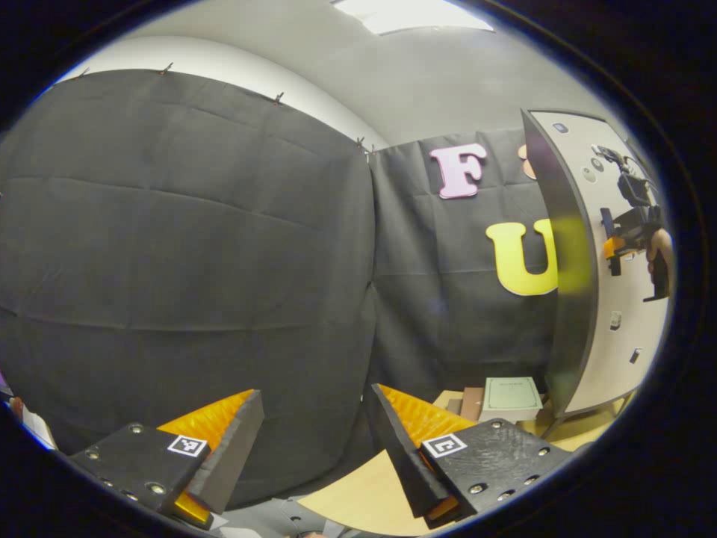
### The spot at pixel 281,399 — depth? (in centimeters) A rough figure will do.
approx. 60 centimeters

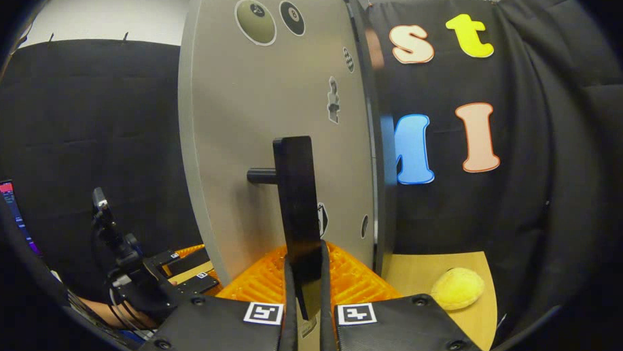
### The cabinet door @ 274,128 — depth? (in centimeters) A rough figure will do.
approx. 15 centimeters

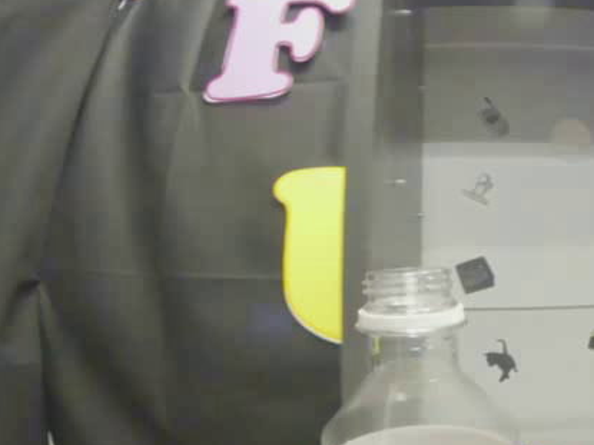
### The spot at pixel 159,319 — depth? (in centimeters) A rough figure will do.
approx. 77 centimeters

